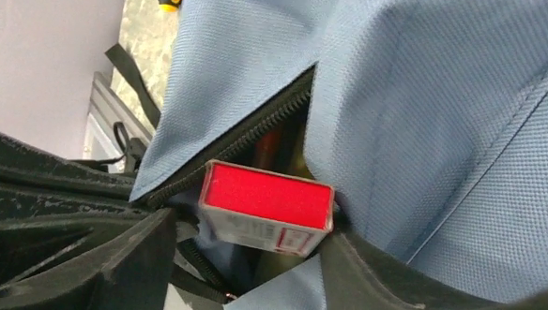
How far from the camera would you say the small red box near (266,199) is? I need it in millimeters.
121 mm
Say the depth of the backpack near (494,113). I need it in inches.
4.7 in
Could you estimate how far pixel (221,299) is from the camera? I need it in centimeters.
19.2 cm
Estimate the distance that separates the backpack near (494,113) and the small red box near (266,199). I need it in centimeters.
7.1 cm
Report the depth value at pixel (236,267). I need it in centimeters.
18.7 cm
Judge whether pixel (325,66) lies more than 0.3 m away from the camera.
nope
